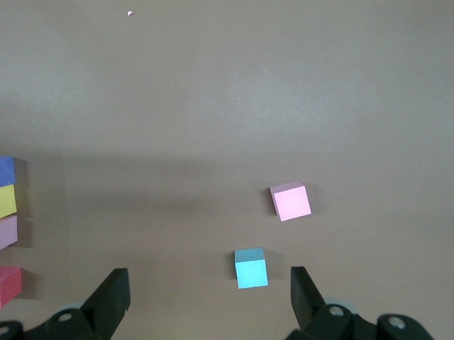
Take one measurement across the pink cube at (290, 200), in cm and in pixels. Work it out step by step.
Real size ≈ 6.5 cm
Edge pixels: (274, 204), (307, 196)
Size in the image = √((307 − 274)² + (204 − 196)²) = 34 px
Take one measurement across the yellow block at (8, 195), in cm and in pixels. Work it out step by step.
Real size ≈ 6.2 cm
Edge pixels: (8, 185), (8, 214)
Size in the image = 214 − 185 = 29 px
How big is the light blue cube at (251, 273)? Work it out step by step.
Real size ≈ 8.0 cm
Edge pixels: (248, 248), (253, 287)
Size in the image = √((253 − 248)² + (287 − 248)²) = 39 px
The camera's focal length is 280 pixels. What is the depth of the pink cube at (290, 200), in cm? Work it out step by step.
Depth = focal length × real size / size in the image = 280 × 6.5 / 34 = 53.5 cm
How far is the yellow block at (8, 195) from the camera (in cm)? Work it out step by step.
Depth = focal length × real size / size in the image = 280 × 6.2 / 29 = 59.9 cm
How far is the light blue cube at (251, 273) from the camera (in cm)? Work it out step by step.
Depth = focal length × real size / size in the image = 280 × 8.0 / 39 = 57.4 cm
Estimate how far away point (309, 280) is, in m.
0.13
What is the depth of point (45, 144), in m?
0.58
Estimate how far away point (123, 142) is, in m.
0.58
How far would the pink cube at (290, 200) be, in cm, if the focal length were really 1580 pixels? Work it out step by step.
Depth = focal length × real size / size in the image = 1580 × 6.5 / 34 = 302.1 cm
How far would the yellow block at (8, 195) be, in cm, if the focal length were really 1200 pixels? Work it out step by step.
Depth = focal length × real size / size in the image = 1200 × 6.2 / 29 = 256.6 cm
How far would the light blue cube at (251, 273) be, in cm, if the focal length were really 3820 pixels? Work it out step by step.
Depth = focal length × real size / size in the image = 3820 × 8.0 / 39 = 783.6 cm
